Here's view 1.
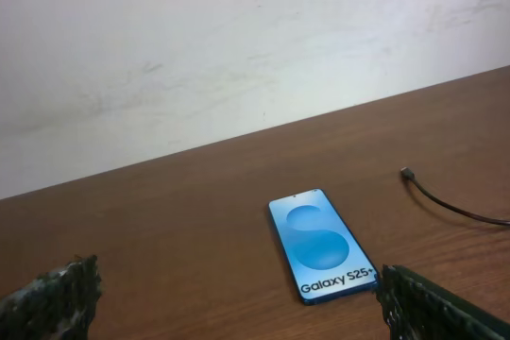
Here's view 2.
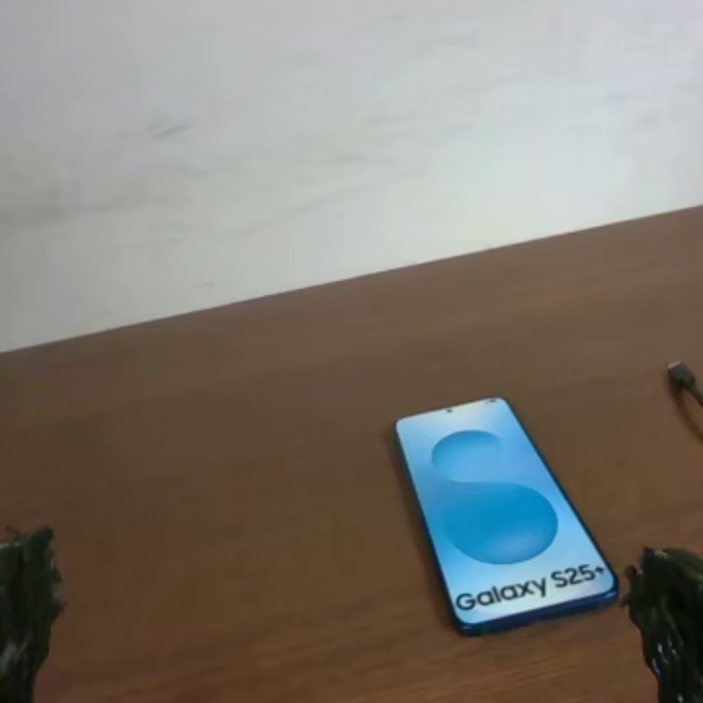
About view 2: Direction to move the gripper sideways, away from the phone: left.
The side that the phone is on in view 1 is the right.
